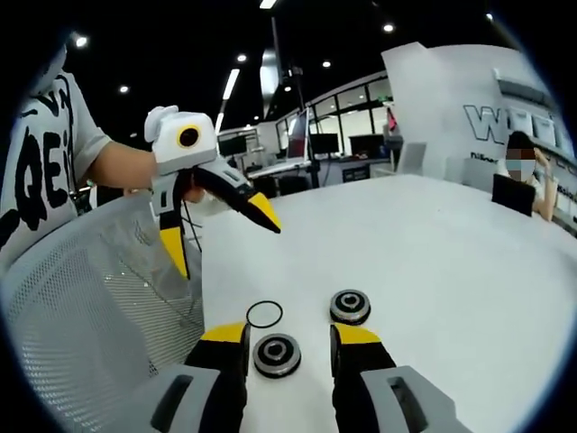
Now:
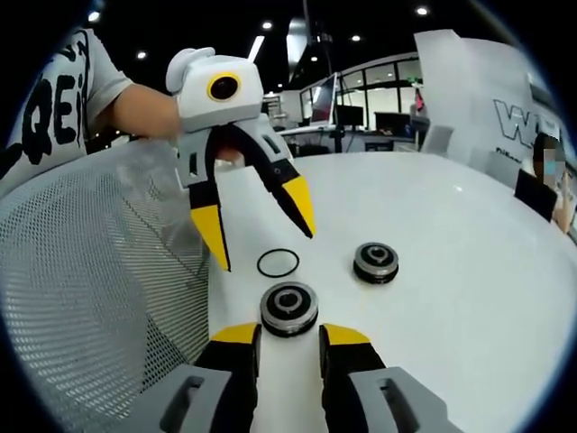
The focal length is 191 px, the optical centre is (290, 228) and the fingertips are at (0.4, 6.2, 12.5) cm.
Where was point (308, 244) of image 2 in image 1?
[289, 293]
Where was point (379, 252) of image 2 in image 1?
[351, 299]
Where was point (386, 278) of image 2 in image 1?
[359, 321]
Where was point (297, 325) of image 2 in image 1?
[284, 369]
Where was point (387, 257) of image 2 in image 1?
[358, 303]
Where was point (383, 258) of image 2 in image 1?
[355, 304]
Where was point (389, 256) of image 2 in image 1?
[361, 301]
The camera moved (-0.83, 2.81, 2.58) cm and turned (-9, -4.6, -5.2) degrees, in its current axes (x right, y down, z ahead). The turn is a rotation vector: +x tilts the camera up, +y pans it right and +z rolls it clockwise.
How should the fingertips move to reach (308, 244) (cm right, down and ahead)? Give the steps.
Same point in image 1: (289, 293)
Lens distortion: too large to triangulate
Depth by eye: about 21.6 cm
Right of the camera = (x - centre x) * depth / focal length = (308 - 290) * 21.6 / 191 = 2.0 cm
Down from the camera = (y - centre y) * depth / focal length = (244 - 228) * 21.6 / 191 = 1.8 cm
Offset = (right, down, depth) - fingertips = (2.0, 1.8, 21.6) - (0.4, 6.2, 12.5) = (1.6, -4.4, 9.1) cm
If I closed now, would that point be between the fingertips? no
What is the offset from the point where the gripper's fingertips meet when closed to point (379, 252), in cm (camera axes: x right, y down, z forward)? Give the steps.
Same point in image 1: (351, 299)
Lens distortion: too large to triangulate
Depth by eye: about 16.3 cm
Right of the camera: about 8.2 cm
Down from the camera: about 2.1 cm
Offset = (right, down, depth) - fingertips = (8.2, 2.1, 16.3) - (0.4, 6.2, 12.5) = (7.8, -4.1, 3.8) cm
If I closed now, would that point be between the fingertips? no
